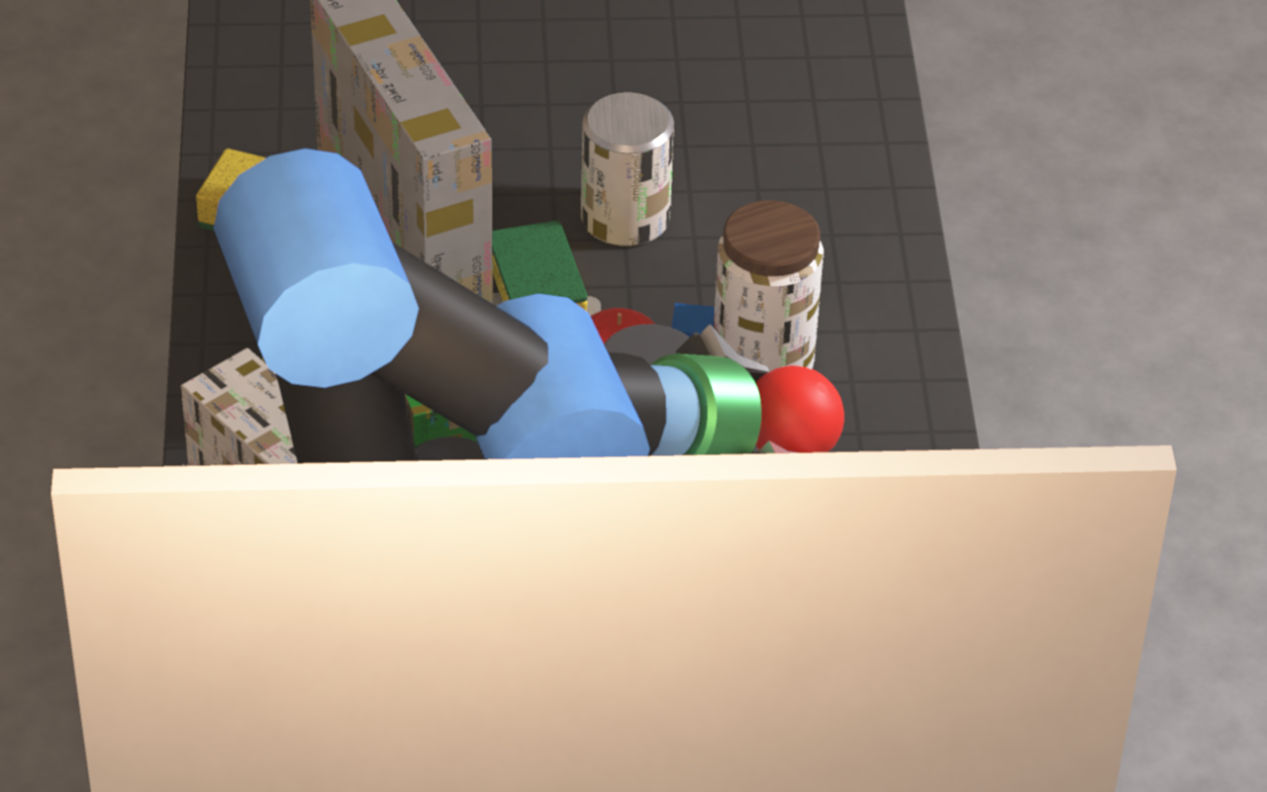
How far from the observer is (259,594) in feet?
6.995

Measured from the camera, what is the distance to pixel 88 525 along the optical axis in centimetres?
208.1

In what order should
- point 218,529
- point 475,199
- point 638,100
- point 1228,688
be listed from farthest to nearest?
point 1228,688, point 638,100, point 475,199, point 218,529

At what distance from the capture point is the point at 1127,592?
7.128 feet

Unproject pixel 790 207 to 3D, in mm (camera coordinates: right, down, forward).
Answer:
(122, -147, 2774)

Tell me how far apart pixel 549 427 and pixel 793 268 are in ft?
1.838

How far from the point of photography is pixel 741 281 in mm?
2746

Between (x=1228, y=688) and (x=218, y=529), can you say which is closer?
(x=218, y=529)

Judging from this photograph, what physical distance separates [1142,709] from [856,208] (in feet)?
2.409

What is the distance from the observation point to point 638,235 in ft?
9.625

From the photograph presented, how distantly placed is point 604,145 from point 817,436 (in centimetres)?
53.1

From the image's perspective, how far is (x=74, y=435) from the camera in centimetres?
369.2

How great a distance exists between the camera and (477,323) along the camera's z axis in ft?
7.276

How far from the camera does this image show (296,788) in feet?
7.430

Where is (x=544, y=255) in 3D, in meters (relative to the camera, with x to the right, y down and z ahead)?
(-0.072, -0.114, 2.893)

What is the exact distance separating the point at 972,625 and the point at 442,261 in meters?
0.667

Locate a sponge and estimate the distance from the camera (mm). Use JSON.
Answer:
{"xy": [536, 263], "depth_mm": 2887}

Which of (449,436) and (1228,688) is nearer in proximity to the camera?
(449,436)

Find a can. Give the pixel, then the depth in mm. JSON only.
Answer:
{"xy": [627, 168], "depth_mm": 2880}
